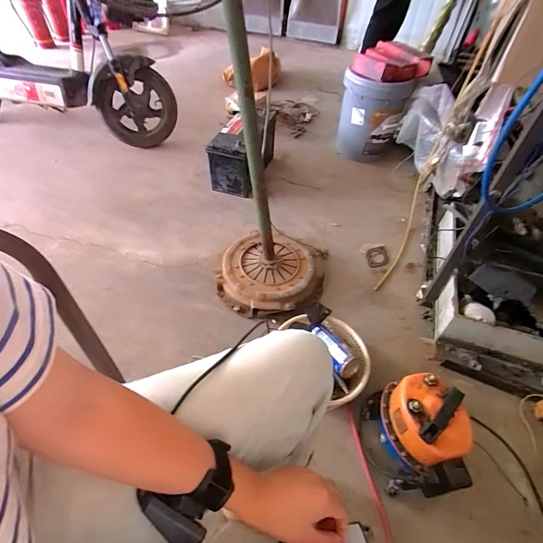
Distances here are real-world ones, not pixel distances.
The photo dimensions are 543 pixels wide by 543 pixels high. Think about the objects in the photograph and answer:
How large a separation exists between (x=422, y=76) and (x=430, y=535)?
162.5 centimetres

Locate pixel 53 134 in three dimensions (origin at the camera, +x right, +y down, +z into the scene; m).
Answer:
(-1.099, -0.694, 1.681)

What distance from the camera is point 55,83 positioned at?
1.480m

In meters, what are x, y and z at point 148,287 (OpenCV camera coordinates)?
(-0.402, 0.053, 1.091)

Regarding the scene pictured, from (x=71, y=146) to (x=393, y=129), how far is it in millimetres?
1527

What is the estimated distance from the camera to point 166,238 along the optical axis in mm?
1256

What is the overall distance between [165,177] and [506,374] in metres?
1.427

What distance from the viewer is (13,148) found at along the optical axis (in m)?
1.586

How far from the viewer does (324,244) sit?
127.4 centimetres

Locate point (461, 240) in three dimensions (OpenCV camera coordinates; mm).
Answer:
(512, -83, 898)

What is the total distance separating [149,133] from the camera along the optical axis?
1624 millimetres

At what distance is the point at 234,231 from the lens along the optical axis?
1237 mm

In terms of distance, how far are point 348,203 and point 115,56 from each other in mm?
1227

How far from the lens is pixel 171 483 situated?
0.316 m

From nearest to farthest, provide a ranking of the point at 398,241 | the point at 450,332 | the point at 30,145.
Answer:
the point at 450,332, the point at 398,241, the point at 30,145

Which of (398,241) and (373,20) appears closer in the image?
(398,241)

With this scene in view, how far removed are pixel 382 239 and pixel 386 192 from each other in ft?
1.042

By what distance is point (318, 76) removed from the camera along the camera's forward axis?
218.5 centimetres

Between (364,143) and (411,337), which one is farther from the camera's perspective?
(364,143)

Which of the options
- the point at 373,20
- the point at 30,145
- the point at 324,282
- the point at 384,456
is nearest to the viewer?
the point at 384,456

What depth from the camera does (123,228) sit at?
4.154 feet

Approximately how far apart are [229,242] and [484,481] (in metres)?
0.979

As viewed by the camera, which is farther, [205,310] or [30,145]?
[30,145]
